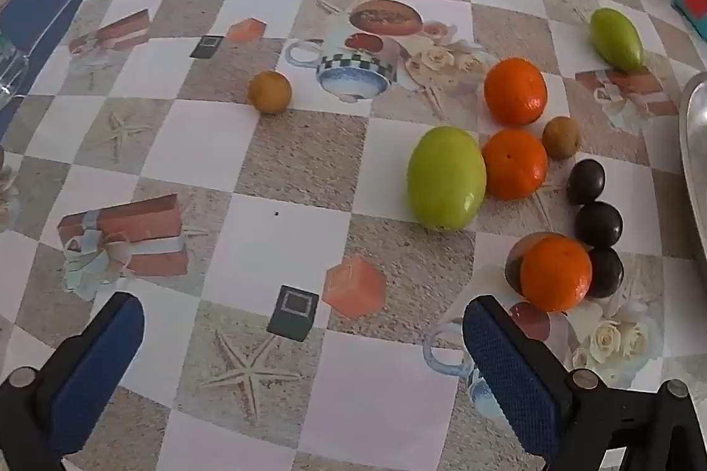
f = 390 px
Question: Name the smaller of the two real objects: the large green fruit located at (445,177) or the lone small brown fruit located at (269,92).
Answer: the lone small brown fruit

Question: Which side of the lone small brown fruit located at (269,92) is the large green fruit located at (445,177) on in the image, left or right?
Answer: right

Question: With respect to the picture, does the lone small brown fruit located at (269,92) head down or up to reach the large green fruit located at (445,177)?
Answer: down

